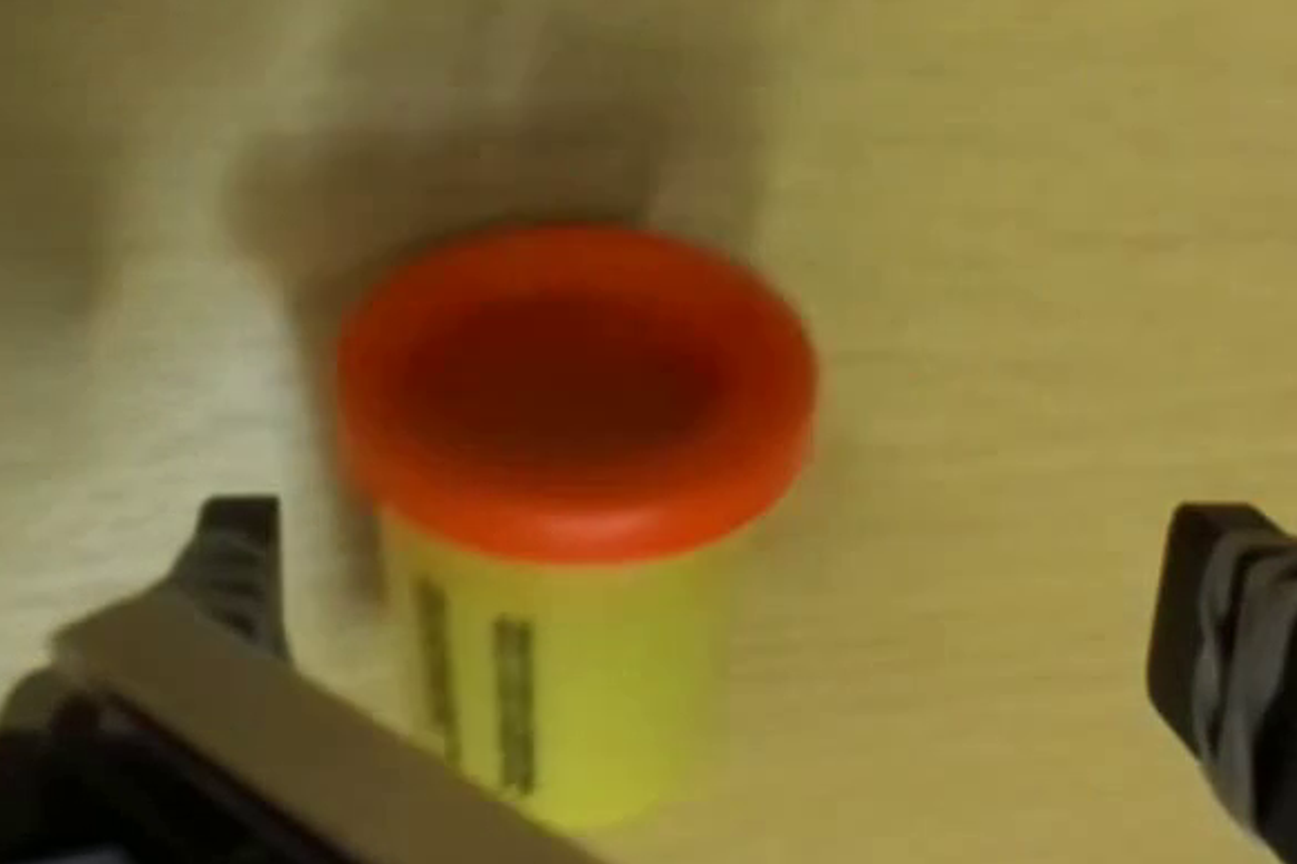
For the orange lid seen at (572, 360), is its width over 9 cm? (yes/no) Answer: no
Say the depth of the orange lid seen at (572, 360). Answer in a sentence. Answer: The scene depth at the orange lid seen at (572, 360) is 17.2 cm.
